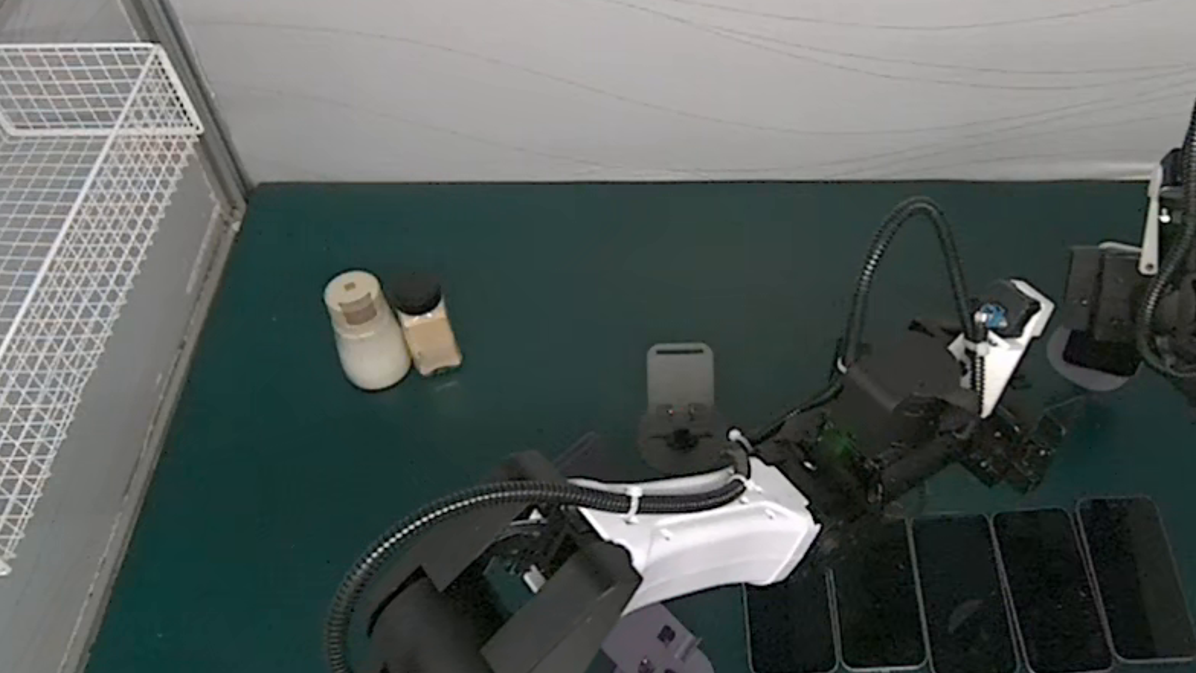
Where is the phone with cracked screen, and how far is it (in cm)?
(1044, 557), 95.3 cm
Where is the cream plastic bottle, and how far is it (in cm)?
(374, 353), 105.3 cm
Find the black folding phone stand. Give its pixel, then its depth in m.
(867, 383), 0.685 m
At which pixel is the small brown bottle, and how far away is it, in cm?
(423, 312), 101.6 cm
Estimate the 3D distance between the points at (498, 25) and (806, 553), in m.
0.66
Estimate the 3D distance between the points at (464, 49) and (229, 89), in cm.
26.1
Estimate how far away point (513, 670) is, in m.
0.50
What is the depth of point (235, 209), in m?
1.25
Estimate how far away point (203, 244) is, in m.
1.22
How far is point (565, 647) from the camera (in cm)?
49.7
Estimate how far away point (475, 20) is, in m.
1.09
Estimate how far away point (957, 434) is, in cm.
77.2
